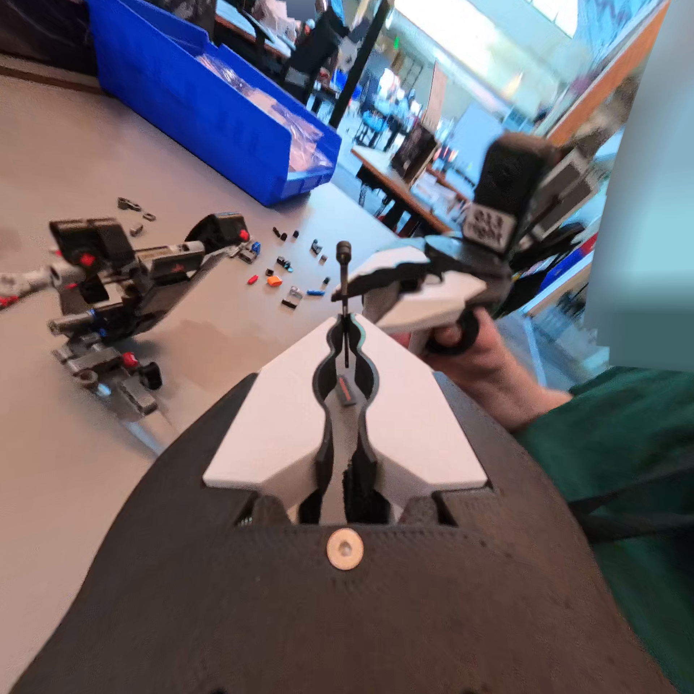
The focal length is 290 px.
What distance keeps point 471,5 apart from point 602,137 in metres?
2.837

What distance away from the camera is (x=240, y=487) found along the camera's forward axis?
63 mm

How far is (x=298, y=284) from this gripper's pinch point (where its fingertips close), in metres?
0.205

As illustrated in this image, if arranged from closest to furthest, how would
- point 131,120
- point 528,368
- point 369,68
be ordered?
point 131,120 → point 528,368 → point 369,68

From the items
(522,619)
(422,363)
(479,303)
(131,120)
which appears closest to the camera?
(522,619)

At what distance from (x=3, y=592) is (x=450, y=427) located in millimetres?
173

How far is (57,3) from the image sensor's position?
33.3cm

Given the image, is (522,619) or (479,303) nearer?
(522,619)

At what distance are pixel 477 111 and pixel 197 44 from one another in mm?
5666

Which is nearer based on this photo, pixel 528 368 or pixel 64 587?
pixel 64 587

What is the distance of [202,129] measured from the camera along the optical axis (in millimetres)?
380

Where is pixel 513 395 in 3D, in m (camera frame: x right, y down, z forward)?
(0.166, 0.049, 0.290)

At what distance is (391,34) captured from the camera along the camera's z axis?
4660 mm

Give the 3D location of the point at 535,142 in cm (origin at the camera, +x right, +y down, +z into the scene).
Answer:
(12.2, -13.3, 18.9)

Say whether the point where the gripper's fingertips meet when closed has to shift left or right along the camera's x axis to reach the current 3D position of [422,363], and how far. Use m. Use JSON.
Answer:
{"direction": "right", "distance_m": 0.025}

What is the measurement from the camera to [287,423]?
3.04 inches

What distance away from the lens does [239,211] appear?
37.4 centimetres

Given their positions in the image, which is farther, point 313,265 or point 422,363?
point 313,265

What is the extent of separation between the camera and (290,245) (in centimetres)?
38.9

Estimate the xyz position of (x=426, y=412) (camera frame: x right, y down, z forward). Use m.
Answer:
(0.022, 0.018, 0.080)

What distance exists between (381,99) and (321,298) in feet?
20.537

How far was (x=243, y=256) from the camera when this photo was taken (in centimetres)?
31.0

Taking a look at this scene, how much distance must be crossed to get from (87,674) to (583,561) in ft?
0.250

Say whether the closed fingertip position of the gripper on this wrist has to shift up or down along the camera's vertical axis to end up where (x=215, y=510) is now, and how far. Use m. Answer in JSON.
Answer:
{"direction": "down", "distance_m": 0.048}

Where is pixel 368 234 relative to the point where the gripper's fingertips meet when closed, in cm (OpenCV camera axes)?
(4.2, -21.0, 43.0)

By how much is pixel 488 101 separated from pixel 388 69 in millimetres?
1735

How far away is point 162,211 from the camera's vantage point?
11.68 inches
